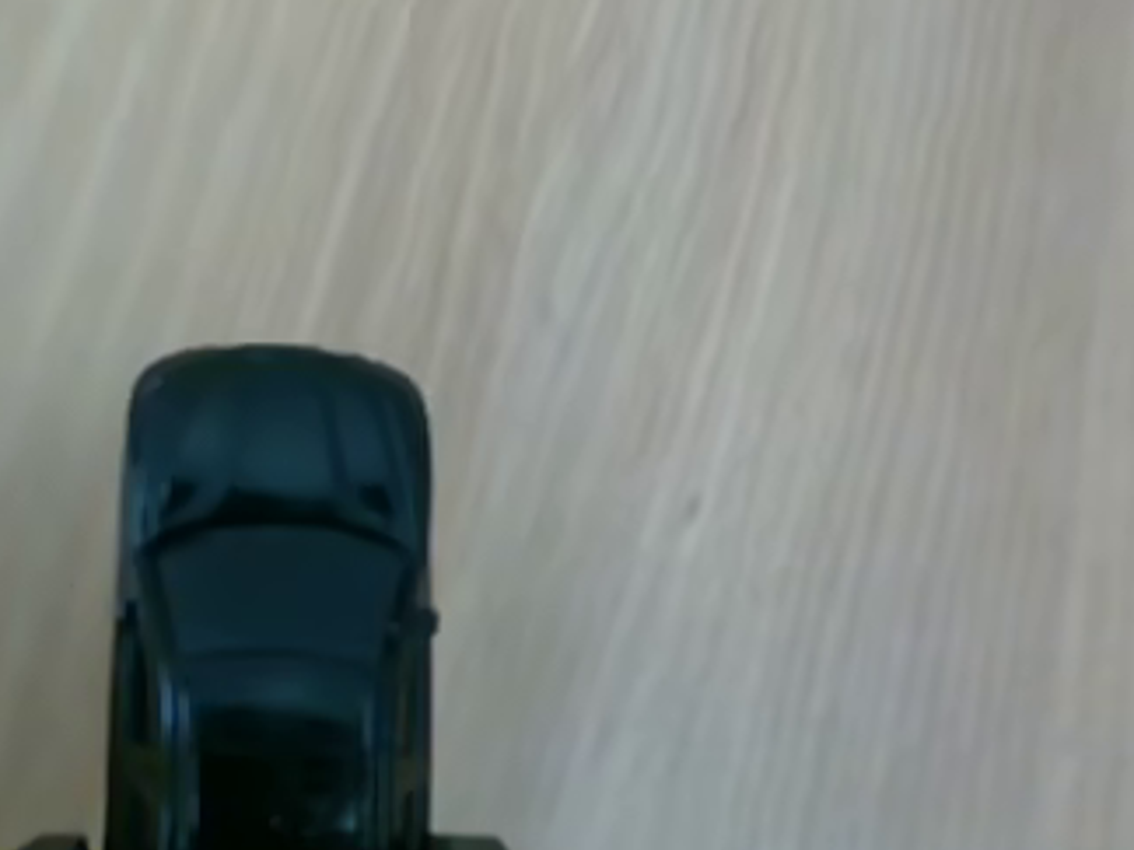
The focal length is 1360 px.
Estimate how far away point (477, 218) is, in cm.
17.7
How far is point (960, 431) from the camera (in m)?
0.18
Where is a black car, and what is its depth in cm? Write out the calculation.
Pixel: (274, 599)
Endpoints: (115, 744), (430, 749)
Size in pixels = √((430 - 115)² + (749 - 744)²) = 315 px
Real size ≈ 2.6 cm
Depth = focal length · real size / size in pixels = 1360 · 2.6 / 315 = 11.2 cm
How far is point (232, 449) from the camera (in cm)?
11.6
